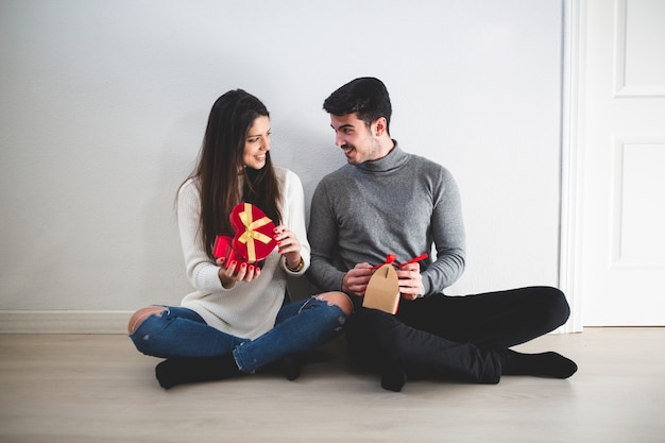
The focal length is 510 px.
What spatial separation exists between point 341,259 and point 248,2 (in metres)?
0.95

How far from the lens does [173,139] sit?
1845 mm

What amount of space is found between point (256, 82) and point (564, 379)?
4.49 feet

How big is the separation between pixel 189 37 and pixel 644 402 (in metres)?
1.77

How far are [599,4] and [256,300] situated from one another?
1571 millimetres

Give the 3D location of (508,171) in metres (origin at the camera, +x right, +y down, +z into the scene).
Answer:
(0.63, -0.18, 1.83)

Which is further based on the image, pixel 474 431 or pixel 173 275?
pixel 173 275

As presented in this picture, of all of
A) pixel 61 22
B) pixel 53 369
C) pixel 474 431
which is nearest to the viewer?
pixel 474 431

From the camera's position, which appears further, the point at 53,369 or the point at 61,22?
the point at 61,22

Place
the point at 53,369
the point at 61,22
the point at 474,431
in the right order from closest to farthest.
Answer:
the point at 474,431 → the point at 53,369 → the point at 61,22

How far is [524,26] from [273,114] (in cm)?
93

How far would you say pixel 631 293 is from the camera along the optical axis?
6.22 feet

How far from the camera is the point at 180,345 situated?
1.42 m

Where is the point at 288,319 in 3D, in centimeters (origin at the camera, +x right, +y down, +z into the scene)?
(-13, 28, 149)

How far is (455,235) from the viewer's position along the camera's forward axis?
1.66 m

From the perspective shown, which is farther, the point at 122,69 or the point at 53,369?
the point at 122,69

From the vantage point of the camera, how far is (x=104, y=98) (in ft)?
6.04

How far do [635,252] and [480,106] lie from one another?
79 cm

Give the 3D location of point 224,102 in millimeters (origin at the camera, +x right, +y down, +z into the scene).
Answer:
(-329, -363, 1556)

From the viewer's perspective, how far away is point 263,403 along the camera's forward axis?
1290 millimetres

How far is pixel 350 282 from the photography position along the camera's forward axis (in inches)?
60.2

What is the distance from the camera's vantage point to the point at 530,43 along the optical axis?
1.78 m

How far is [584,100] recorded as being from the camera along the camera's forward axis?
179 cm
